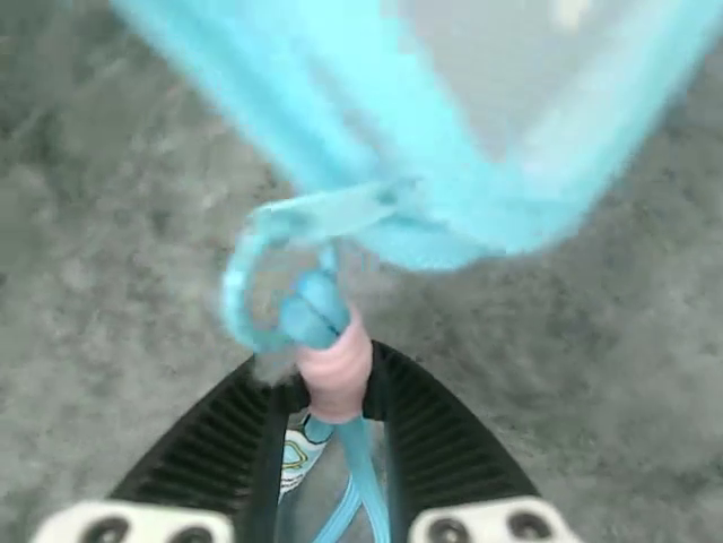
Could you estimate how far point x=583, y=184 is from the camera?
a: 150 mm
b: 296 mm
Answer: a: 150 mm
Distance to point x=102, y=413 exceeds distance to point x=400, y=384 by how much?
a: 34 mm
b: 22 mm
c: 87 mm
d: 55 mm
Answer: a: 34 mm
hey which is further back, point x=234, y=170 or point x=654, y=447
a: point x=654, y=447
b: point x=234, y=170
Answer: a: point x=654, y=447
Find the distance between point x=337, y=517 and the camera.
a: 85 mm
b: 45 mm
c: 161 mm
d: 24 mm
Answer: c: 161 mm
i need the depth for point x=630, y=347
a: 322 mm
b: 113 mm
c: 227 mm
d: 160 mm
Answer: d: 160 mm
